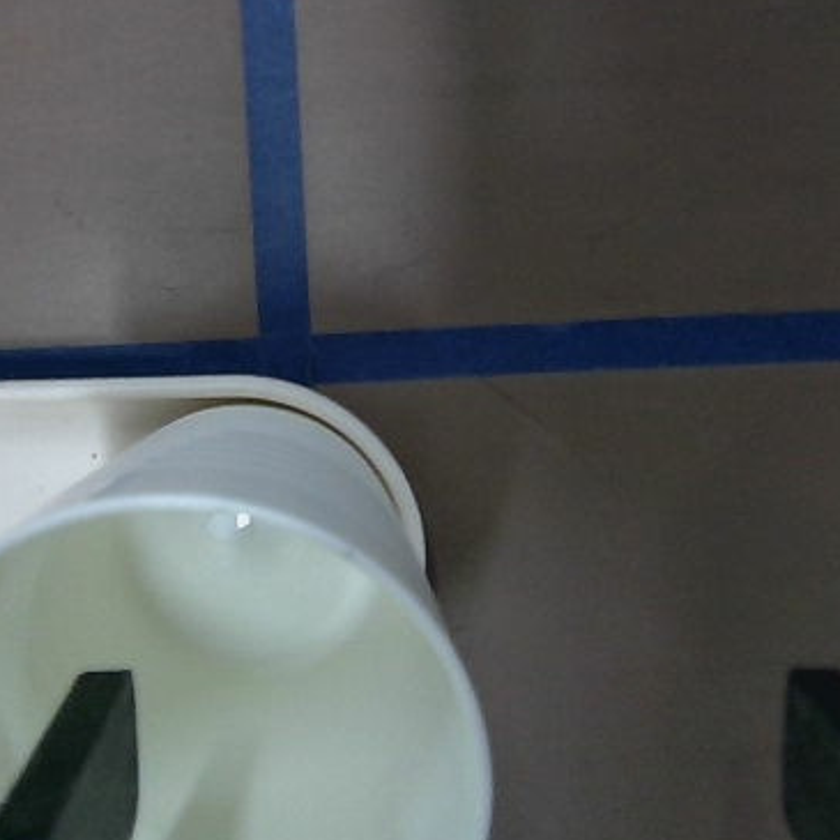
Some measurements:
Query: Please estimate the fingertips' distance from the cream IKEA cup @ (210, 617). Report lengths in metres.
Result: 0.071 meters
